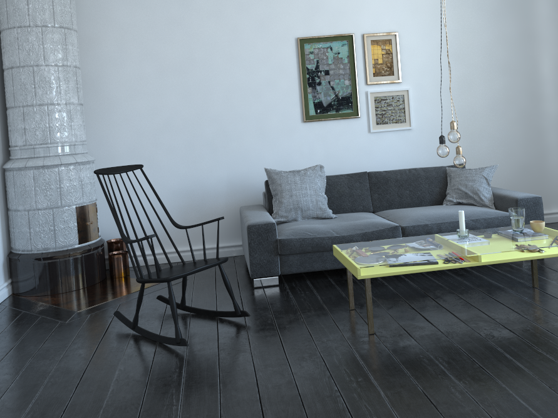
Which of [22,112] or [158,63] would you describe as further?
[158,63]

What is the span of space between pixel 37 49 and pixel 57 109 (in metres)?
0.49

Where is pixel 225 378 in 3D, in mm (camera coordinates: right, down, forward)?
(-256, 806, 2791)

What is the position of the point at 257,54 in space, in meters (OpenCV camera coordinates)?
(-0.20, -1.46, 5.10)

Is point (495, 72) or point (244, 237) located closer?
point (244, 237)

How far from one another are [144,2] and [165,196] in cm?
182

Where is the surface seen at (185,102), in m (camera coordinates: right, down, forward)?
(-0.88, -0.99, 5.08)

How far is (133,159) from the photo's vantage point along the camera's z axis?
5097 mm

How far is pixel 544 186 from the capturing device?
5639mm

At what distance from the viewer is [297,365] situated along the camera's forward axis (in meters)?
2.87

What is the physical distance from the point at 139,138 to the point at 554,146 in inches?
163

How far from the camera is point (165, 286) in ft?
14.7

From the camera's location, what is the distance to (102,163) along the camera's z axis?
507 cm

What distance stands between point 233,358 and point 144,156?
2640mm

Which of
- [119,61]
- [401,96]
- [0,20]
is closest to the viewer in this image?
[0,20]

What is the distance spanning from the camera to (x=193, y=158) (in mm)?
5163

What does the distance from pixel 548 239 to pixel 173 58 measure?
820 centimetres

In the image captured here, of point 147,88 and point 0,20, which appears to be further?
point 147,88

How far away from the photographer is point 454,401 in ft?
7.86

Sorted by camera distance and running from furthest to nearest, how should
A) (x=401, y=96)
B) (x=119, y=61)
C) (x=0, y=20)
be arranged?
(x=401, y=96)
(x=119, y=61)
(x=0, y=20)

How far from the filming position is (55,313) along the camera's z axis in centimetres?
401

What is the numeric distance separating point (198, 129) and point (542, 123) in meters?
3.46

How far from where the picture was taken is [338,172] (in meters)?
5.35
